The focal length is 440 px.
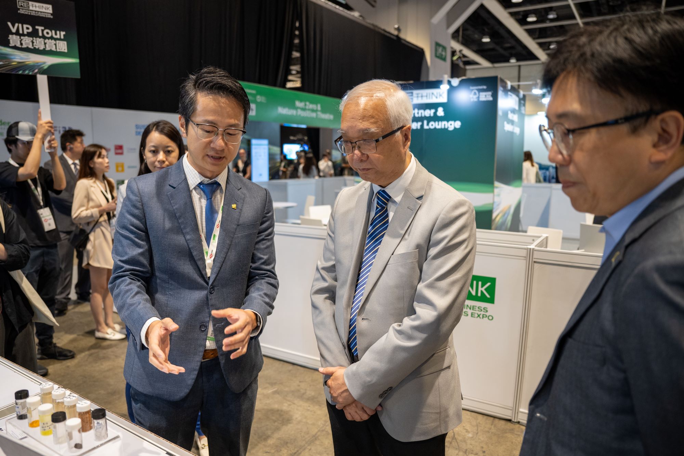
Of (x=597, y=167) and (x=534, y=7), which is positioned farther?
(x=534, y=7)

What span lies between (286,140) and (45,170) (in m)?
13.2

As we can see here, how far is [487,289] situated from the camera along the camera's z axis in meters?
2.80

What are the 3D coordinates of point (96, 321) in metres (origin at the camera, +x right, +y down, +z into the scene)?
(-2.21, 0.84, 4.00)

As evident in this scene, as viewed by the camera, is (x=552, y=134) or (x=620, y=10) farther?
(x=620, y=10)

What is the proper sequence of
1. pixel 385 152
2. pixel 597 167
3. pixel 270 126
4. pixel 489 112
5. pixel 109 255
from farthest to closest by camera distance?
pixel 270 126, pixel 489 112, pixel 109 255, pixel 385 152, pixel 597 167

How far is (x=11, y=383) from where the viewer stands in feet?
4.38

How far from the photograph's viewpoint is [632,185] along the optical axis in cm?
70

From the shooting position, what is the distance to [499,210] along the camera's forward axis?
5.05 m

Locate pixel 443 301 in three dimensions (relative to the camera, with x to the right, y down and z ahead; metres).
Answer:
(0.29, 0.21, 1.28)

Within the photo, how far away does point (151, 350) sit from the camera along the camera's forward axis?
1149 mm

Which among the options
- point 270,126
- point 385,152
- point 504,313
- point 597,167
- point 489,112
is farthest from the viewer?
point 270,126

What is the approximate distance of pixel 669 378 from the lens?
59cm

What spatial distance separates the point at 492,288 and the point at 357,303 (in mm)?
1635

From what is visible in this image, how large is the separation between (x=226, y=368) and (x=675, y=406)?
1.17 meters

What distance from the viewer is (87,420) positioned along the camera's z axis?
1.09 m

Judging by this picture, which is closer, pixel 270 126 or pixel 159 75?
pixel 159 75

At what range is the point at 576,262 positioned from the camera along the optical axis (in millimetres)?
2541

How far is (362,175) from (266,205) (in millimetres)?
369

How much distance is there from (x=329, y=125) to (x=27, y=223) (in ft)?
16.7

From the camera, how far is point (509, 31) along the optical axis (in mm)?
12625

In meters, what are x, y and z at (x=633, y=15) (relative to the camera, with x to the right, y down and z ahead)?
(0.46, -0.34, 0.70)

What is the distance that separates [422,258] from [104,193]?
3467mm
